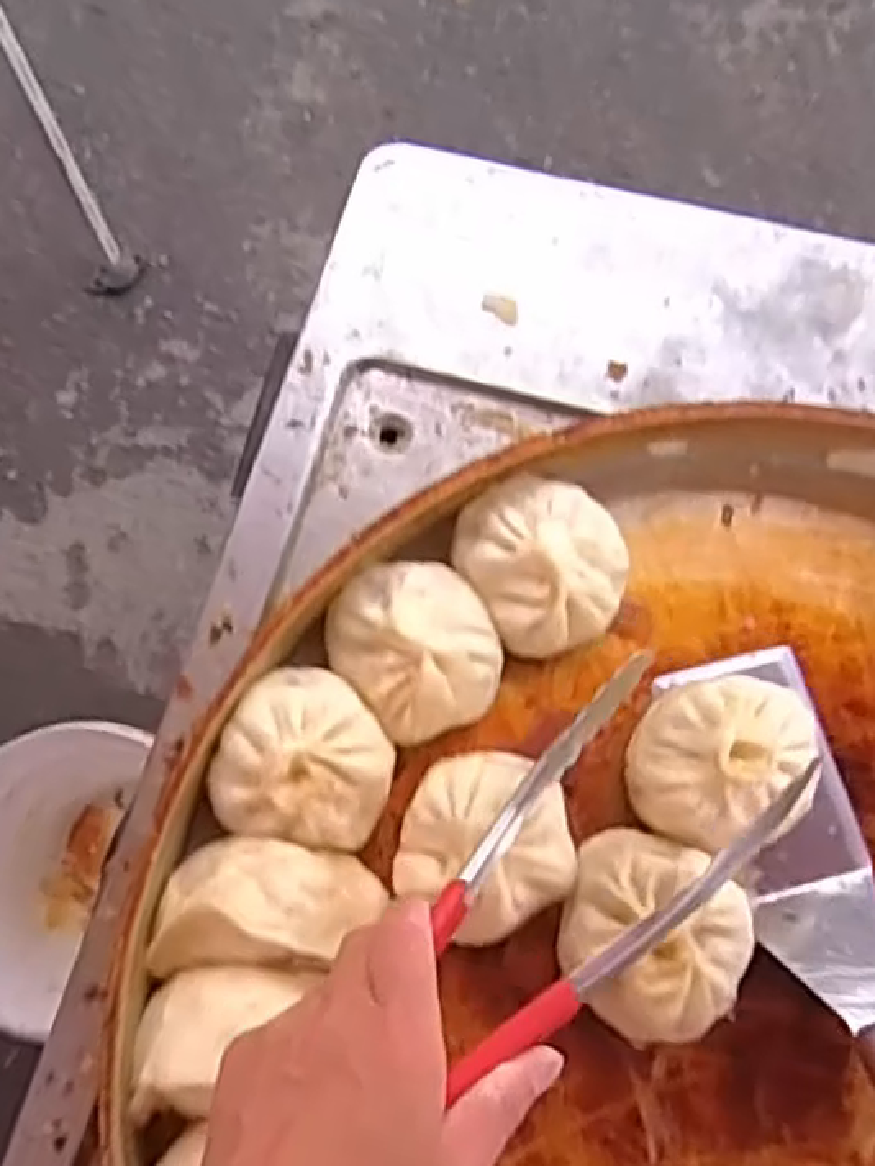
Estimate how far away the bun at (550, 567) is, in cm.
50.6
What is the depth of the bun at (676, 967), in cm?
45.5
